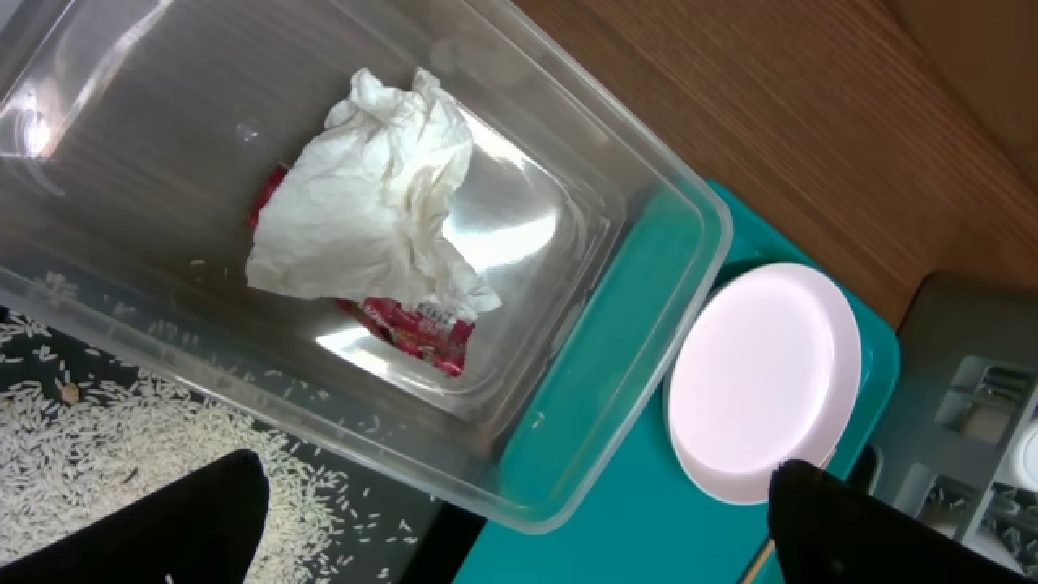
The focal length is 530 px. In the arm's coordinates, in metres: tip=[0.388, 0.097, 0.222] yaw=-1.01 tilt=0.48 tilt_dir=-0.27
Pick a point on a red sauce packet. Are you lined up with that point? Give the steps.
Red sauce packet: at (424, 331)
Spot straight below the gripper: (391, 312)
Error right in the image ≈ 0.017 m
Error up in the image ≈ -0.012 m
Image right, in the arm's axes = (cos(yaw), sin(yaw)) = (cos(-1.01), sin(-1.01)) = (0.532, -0.847)
Image up, in the arm's axes = (-sin(yaw), cos(yaw)) = (0.847, 0.532)
Move = error right · image right + error up · image up = 0.017 · (0.532, -0.847) + (-0.012) · (0.847, 0.532) = (-0.001, -0.021) m
New position = tip + move = (0.388, 0.097) + (-0.001, -0.021) = (0.387, 0.076) m
Length of the move = √((-0.001)² + (-0.021)²) = 0.021 m
Lined up (within 0.02 m)? 0.021 ≥ 0.02, so no
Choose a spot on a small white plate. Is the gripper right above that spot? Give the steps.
Small white plate: at (766, 373)
Spot straight below the gripper: (391, 312)
Error right in the image ≈ 0.293 m
Error up in the image ≈ -0.073 m
Image right, in the arm's axes = (cos(yaw), sin(yaw)) = (cos(-1.01), sin(-1.01)) = (0.532, -0.847)
Image up, in the arm's axes = (-sin(yaw), cos(yaw)) = (0.847, 0.532)
Move = error right · image right + error up · image up = 0.293 · (0.532, -0.847) + (-0.073) · (0.847, 0.532) = (0.094, -0.287) m
New position = tip + move = (0.388, 0.097) + (0.094, -0.287) = (0.482, -0.190) m
Length of the move = √(0.094² + (-0.287)²) = 0.302 m
Lined up (within 0.02 m)? 0.302 ≥ 0.02, so no
